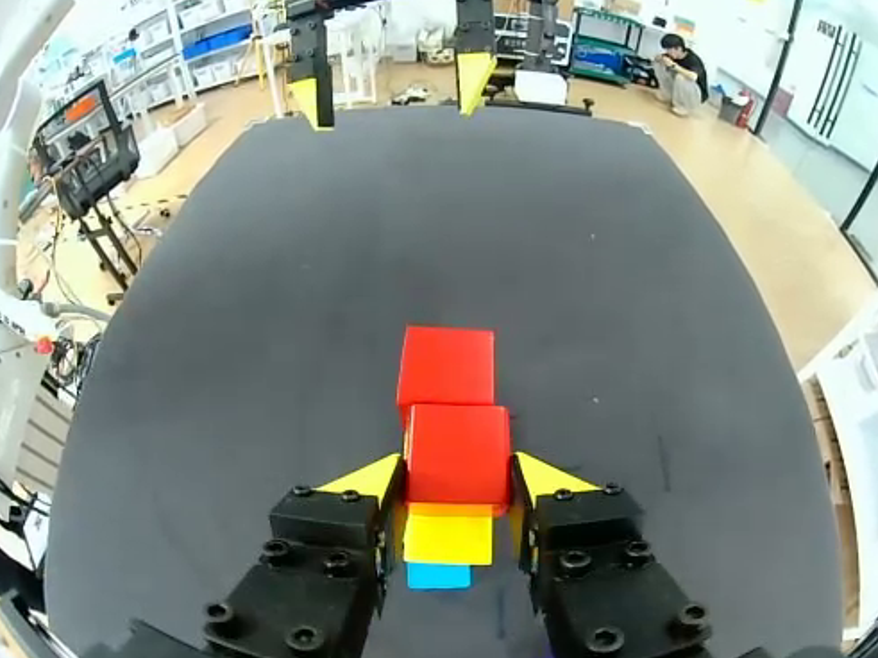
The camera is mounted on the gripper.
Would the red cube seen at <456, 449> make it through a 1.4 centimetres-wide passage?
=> No
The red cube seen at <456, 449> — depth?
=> 10.0 centimetres
